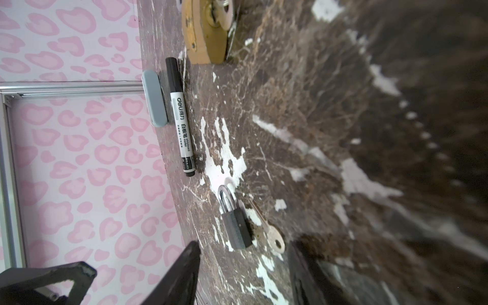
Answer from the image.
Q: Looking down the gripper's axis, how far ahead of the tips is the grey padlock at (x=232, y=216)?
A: 3.9 cm.
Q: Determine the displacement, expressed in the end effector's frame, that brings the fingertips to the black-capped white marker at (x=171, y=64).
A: Left by 8.3 cm, up by 8.5 cm, forward by 17.0 cm.
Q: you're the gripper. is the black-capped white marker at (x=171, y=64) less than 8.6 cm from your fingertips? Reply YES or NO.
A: NO.
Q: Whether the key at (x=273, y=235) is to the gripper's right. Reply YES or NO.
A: YES.
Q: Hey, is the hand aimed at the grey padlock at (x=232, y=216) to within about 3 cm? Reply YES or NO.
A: YES.
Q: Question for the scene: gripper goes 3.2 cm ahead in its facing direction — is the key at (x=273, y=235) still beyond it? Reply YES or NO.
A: NO.
